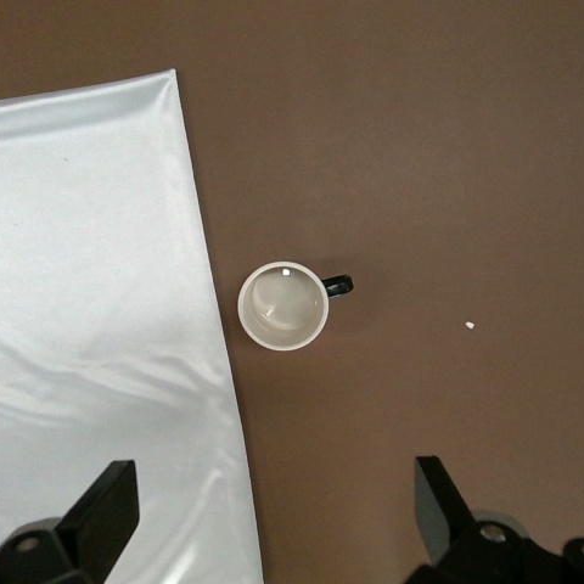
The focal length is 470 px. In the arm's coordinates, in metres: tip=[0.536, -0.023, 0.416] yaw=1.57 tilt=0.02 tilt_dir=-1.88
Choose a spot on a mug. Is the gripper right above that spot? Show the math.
Mug: pixel (282, 298)
Where the gripper would land: (303, 305)
Offset right in the image: about -0.026 m
Offset up in the image: about 0.009 m
Image right, in the arm's axes = (cos(yaw), sin(yaw)) = (cos(1.57), sin(1.57)) = (0.001, 1.000)
Image up, in the arm's axes = (-sin(yaw), cos(yaw)) = (-1.000, 0.001)
Move = offset right * image right + offset up * image up = -0.026 * (0.001, 1.000) + 0.009 * (-1.000, 0.001) = (-0.009, -0.026) m
New position = tip + move = (0.536, -0.023) + (-0.009, -0.026) = (0.527, -0.049) m
Distance to move = sqrt((-0.009)^2 + (-0.026)^2) = 0.028 m
Lined up (within 0.02 m)? 0.028 >= 0.02, so no
